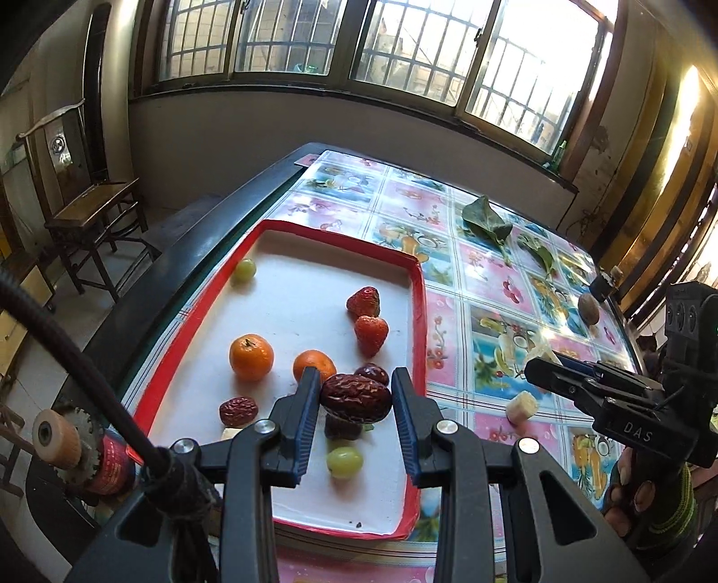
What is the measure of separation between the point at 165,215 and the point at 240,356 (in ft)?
6.016

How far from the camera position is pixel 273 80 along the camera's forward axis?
1.035 m

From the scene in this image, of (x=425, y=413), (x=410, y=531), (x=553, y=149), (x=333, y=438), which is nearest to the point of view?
(x=425, y=413)

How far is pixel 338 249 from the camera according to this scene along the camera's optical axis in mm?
327

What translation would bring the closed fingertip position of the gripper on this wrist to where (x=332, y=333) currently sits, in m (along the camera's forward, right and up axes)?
(0.126, -0.022, 0.007)

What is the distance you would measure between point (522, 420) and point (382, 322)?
0.569 feet

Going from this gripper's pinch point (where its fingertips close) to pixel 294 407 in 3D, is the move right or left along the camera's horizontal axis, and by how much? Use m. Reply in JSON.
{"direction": "left", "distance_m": 0.020}

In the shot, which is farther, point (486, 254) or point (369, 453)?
point (486, 254)

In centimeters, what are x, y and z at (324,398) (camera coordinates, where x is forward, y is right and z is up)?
(10.5, -1.3, -3.8)

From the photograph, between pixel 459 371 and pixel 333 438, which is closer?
pixel 333 438

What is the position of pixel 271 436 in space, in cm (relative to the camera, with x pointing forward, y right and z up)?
(7.2, -2.5, -3.9)

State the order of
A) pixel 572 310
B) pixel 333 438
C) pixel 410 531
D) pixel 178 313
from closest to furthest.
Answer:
pixel 410 531 < pixel 333 438 < pixel 178 313 < pixel 572 310

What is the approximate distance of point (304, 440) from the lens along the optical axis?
0.250 ft

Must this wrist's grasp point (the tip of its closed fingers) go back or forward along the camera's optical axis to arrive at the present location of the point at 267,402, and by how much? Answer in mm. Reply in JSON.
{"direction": "forward", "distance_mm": 66}

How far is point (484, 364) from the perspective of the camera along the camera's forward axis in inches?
10.72

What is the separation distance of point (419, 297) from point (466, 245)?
0.211 meters

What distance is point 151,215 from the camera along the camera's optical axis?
1.447 metres

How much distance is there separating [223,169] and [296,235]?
1360 mm

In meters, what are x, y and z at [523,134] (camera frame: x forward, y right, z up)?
(1.120, 0.931, 0.943)

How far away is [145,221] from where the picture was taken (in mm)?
1090

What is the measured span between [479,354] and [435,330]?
58mm

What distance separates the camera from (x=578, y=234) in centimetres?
119.3

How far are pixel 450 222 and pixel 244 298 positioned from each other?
39.2cm

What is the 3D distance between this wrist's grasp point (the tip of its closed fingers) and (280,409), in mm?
51

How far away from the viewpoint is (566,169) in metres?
0.998

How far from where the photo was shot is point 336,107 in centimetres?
103.7

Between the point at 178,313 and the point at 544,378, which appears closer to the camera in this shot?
the point at 544,378
